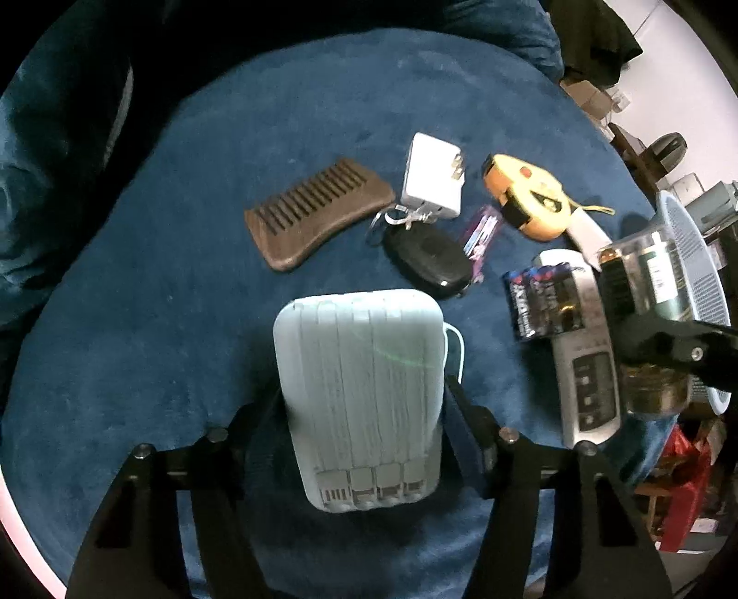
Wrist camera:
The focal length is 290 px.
Lengthwise, the key fob located at <429, 258> comes in at around 5.2cm.
